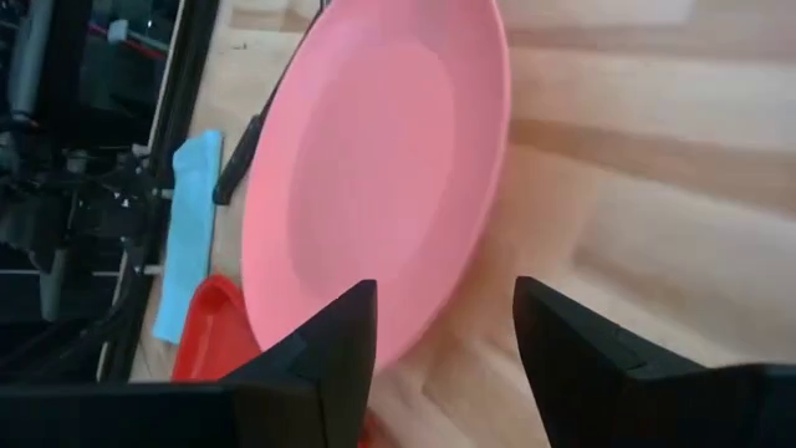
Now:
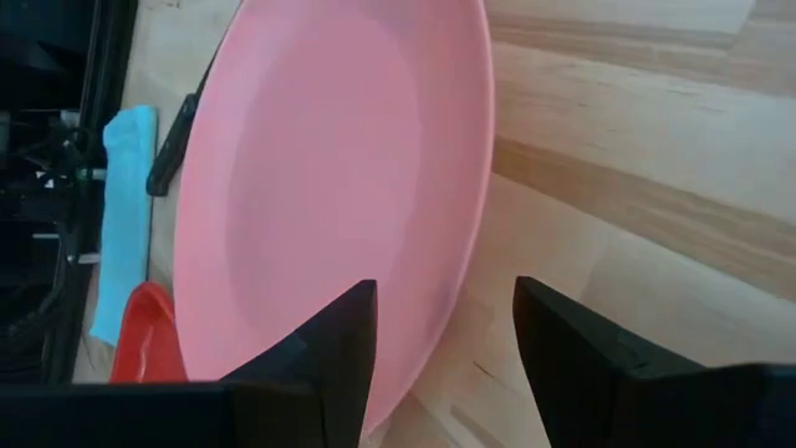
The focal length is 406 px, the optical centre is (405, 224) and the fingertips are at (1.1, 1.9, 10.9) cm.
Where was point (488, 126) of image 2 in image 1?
[503, 122]
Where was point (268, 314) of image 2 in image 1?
[323, 291]
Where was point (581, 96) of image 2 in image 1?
[577, 78]
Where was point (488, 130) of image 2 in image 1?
[502, 125]
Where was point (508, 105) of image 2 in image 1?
[521, 92]
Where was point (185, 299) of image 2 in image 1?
[253, 285]
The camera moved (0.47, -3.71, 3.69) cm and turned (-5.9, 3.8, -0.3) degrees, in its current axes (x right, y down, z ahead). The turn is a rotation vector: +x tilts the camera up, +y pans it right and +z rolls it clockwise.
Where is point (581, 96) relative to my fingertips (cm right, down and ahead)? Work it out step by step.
In image 1: (577, 78)
Lens distortion: small
With the camera's turn undone = (577, 78) rotated by (5.9, -3.8, 0.3) degrees = (554, 34)
Disparity in y = 34 - 96 = -62 px
Pixels from centre = 34 - 224 = -190 px
Depth = (focal length · move down - pixels from centre · move ahead) / disparity = (406 · (-3.71) - (-190) · 3.69) / (-62) = (-1506.26 - (-701.1)) / (-62) = -805.16 / (-62) = 13.0 cm
Right of the camera = (x - centre x) · depth / focal length = (581 - 405) · 13.0 / 406 = 5.6 cm
Down from the camera = (y - centre y) · depth / focal length = (96 - 224) · 13.0 / 406 = -4.1 cm
Offset = (right, down, depth) - fingertips = (5.6, -4.1, 13.0) - (1.1, 1.9, 10.9) = (4.5, -6.0, 2.1) cm
Between the fingers? no
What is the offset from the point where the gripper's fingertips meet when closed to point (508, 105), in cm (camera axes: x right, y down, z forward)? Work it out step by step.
In image 1: (521, 92)
Lens distortion: small
With the camera's turn undone = (521, 92) rotated by (5.9, -3.8, 0.3) degrees = (497, 47)
Disparity in y = 47 - 105 = -58 px
Pixels from centre = 47 - 224 = -177 px
Depth = (focal length · move down - pixels from centre · move ahead) / disparity = (406 · (-3.71) - (-177) · 3.69) / (-58) = (-1506.26 - (-653.13)) / (-58) = -853.13 / (-58) = 14.7 cm
Right of the camera = (x - centre x) · depth / focal length = (508 - 405) · 14.7 / 406 = 3.7 cm
Down from the camera = (y - centre y) · depth / focal length = (105 - 224) · 14.7 / 406 = -4.3 cm
Offset = (right, down, depth) - fingertips = (3.7, -4.3, 14.7) - (1.1, 1.9, 10.9) = (2.6, -6.2, 3.8) cm
Between the fingers? no
